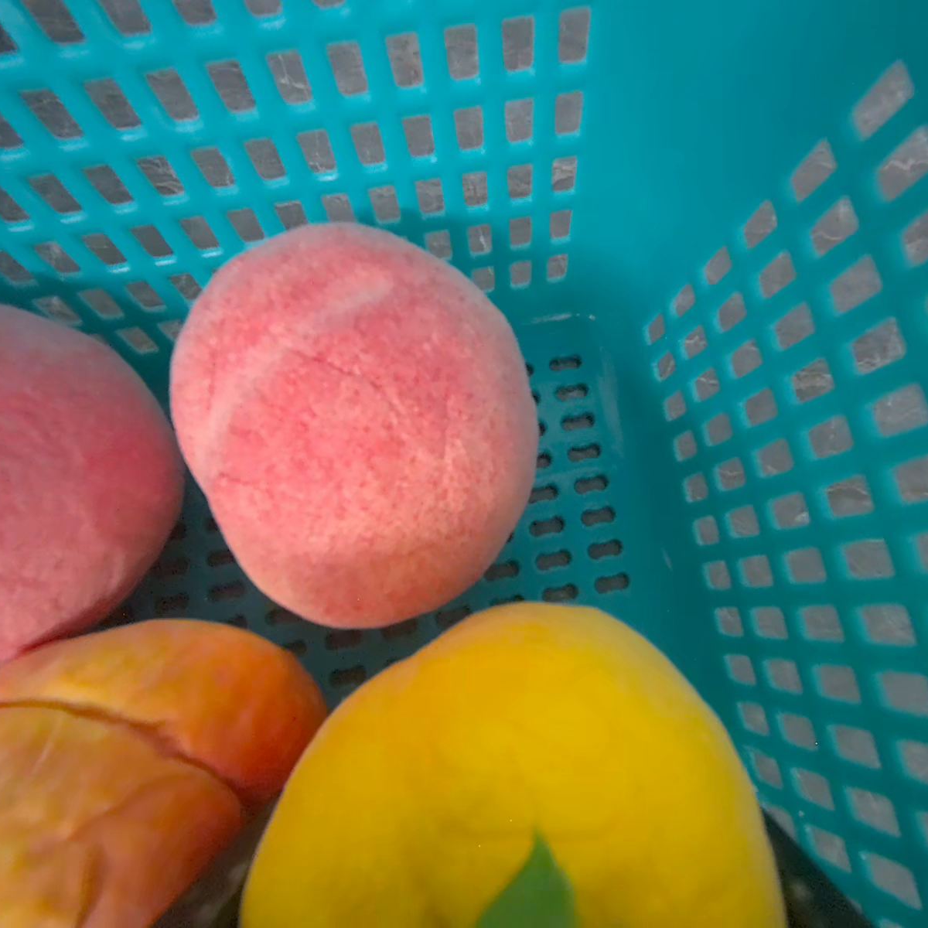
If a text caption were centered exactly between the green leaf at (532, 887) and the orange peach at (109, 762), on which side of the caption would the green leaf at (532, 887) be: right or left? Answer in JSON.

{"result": "right"}

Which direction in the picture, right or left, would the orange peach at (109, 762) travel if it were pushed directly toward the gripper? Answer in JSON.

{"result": "right"}

